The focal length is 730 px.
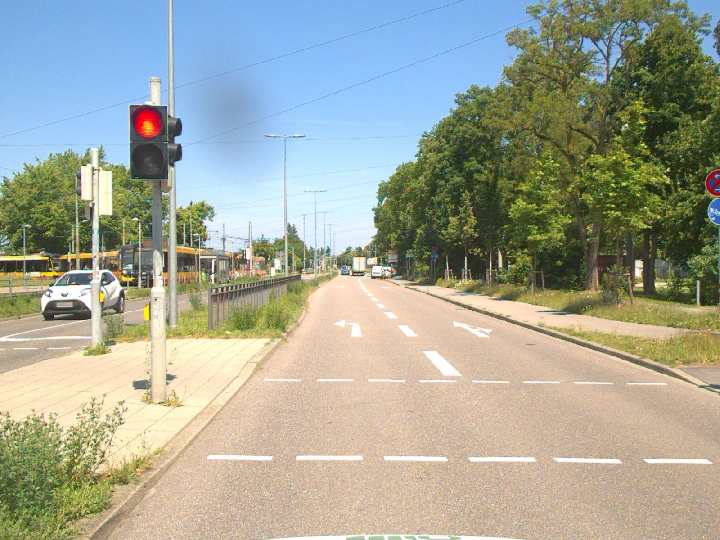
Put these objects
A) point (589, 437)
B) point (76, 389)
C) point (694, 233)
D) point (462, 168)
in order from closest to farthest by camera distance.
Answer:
point (589, 437), point (76, 389), point (694, 233), point (462, 168)

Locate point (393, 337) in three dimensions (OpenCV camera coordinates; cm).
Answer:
(74, 140, 1594)

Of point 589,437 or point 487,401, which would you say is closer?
point 589,437

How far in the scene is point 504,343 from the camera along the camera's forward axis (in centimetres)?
1474

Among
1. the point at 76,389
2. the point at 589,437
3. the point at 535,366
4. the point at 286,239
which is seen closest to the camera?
the point at 589,437

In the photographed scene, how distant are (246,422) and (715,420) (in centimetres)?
475

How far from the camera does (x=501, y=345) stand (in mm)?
14323

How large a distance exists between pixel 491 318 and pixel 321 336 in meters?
7.97

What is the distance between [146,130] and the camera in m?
7.49

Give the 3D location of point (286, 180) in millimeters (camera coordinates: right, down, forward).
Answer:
(-4211, -4888, 41733)

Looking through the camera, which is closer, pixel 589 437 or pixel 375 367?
pixel 589 437

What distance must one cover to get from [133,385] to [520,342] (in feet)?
28.6

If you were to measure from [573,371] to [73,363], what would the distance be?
24.9 ft

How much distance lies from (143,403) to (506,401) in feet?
13.2

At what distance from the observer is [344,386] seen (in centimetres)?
926

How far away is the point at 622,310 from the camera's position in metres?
20.4

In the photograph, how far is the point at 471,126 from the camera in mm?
58596

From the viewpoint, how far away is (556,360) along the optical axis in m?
12.1

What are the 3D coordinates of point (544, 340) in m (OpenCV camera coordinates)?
(3.93, 1.43, 15.43)

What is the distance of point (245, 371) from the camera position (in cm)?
1026

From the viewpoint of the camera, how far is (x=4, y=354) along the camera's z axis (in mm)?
13601

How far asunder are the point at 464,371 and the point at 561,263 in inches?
1306

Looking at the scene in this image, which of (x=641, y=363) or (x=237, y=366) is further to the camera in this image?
(x=641, y=363)
